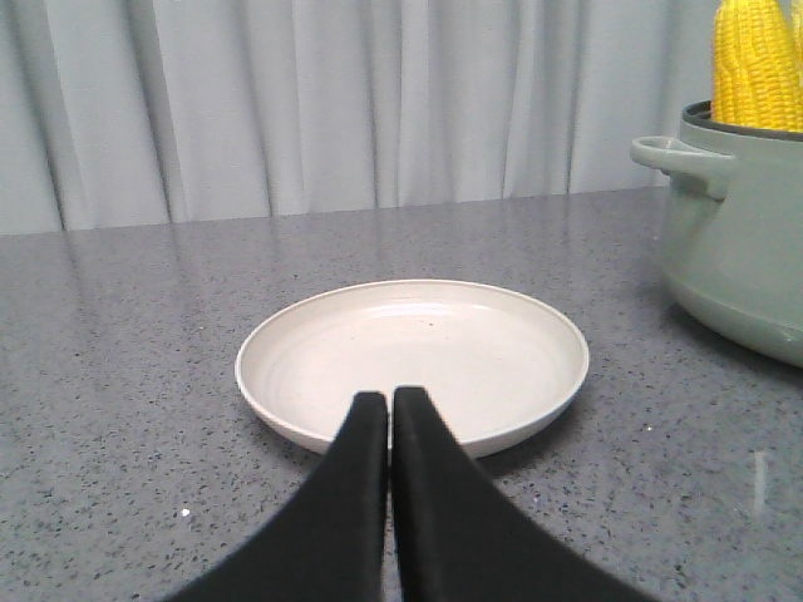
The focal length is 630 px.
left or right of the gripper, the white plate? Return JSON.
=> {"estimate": "right"}
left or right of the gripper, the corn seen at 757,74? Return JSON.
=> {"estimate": "right"}
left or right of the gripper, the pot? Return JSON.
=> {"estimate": "right"}
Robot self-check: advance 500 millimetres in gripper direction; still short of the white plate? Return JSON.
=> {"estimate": false}
